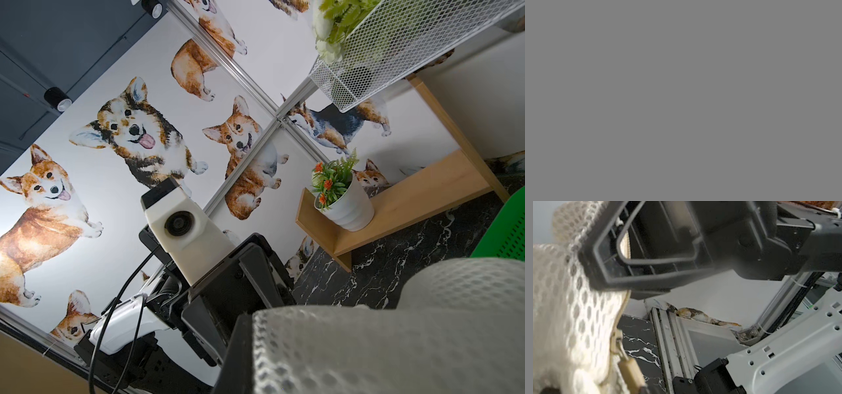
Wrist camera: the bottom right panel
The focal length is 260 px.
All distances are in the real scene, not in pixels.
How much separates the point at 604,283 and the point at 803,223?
23.0 centimetres

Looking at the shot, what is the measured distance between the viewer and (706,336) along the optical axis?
79.7cm

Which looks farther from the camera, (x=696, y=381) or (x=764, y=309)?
(x=764, y=309)

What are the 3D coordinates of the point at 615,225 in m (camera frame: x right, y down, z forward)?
(-0.032, -0.030, 0.113)

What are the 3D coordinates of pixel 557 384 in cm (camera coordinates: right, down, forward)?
(-4.0, 2.6, 7.8)

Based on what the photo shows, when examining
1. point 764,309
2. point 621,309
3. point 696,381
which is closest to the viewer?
point 621,309

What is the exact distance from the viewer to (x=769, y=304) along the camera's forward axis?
32.97 inches

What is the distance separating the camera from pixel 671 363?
0.647 meters

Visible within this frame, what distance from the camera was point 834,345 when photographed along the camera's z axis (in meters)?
0.446

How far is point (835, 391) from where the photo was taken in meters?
0.864

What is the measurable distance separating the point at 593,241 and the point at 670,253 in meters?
0.062

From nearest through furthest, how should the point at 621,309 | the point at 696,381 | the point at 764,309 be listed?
the point at 621,309
the point at 696,381
the point at 764,309

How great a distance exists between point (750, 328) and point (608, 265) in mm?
804

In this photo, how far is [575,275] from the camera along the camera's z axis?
96mm

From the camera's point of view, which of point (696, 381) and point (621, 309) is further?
point (696, 381)

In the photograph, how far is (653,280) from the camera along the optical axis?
13.1cm

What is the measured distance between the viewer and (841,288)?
0.460m

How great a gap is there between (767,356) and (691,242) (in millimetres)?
351

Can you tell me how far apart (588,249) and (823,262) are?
0.268m

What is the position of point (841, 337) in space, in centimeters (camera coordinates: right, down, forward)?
(18.8, 4.2, 43.7)

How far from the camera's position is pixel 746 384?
47.8cm

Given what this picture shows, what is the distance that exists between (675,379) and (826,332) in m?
0.290
